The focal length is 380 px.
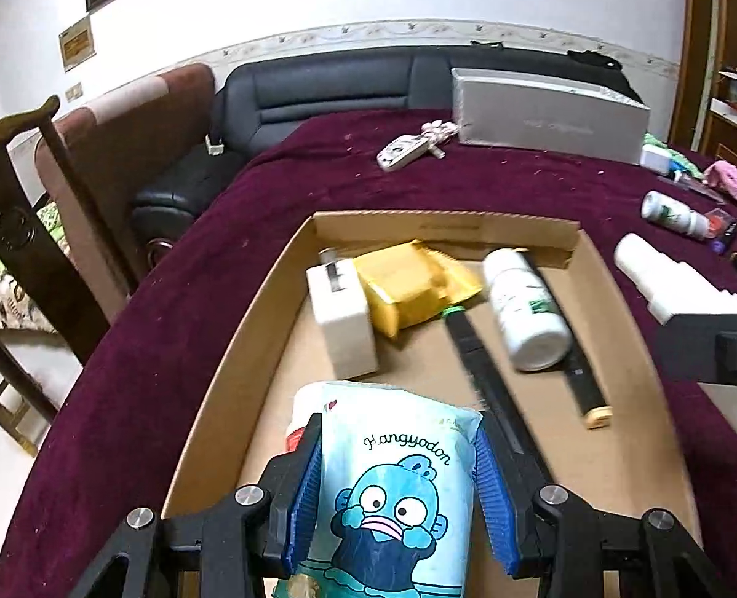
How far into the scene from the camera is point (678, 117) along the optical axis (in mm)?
1111

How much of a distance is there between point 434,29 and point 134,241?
1463 millimetres

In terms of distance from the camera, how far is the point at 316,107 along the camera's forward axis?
1356 millimetres

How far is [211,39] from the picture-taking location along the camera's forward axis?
1.378m

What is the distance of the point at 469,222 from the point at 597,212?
18.3 centimetres

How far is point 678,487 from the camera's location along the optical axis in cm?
9.7

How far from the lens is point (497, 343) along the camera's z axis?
207 mm

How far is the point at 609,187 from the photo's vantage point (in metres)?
0.386

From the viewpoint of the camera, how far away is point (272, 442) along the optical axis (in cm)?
17.6

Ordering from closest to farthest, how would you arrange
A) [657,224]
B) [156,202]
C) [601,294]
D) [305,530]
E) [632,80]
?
[305,530] < [601,294] < [657,224] < [156,202] < [632,80]

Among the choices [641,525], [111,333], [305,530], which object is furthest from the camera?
[111,333]

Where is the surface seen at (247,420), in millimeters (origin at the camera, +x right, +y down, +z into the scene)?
(-62, 61, 179)

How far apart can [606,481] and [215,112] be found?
1.749 metres

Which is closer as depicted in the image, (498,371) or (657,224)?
(498,371)

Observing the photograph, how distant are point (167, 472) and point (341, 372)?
4.22 inches

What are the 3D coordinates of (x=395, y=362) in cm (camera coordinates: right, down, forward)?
(1.5, 3.4, 20.4)

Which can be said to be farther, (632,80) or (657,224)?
(632,80)

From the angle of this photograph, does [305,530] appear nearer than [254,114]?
Yes

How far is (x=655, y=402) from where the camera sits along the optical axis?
0.130m

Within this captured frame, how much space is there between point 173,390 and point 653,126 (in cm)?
209.4

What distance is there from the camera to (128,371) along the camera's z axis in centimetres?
20.9

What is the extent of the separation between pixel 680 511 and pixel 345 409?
0.446 feet

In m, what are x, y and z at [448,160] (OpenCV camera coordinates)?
(0.097, -0.175, 0.443)
